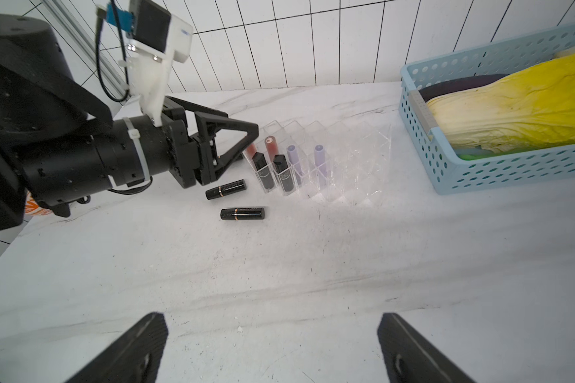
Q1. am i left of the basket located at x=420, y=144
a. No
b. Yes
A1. b

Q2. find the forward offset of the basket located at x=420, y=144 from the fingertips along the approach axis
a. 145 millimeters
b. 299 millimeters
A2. b

